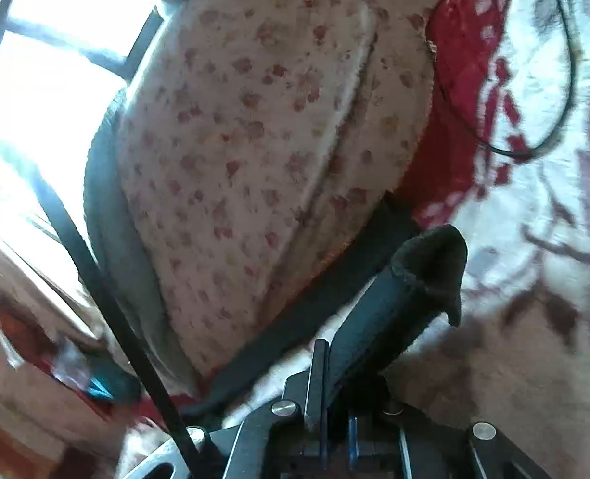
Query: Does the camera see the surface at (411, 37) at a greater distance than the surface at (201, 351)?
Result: no
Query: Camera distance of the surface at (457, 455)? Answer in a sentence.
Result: The surface at (457, 455) lies at roughly 53 millimeters from the camera.
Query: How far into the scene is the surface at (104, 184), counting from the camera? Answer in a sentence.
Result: The image puts the surface at (104, 184) at a depth of 590 millimeters.
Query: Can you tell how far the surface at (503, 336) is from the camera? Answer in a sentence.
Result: From the viewpoint of this photo, the surface at (503, 336) is 120 millimeters away.
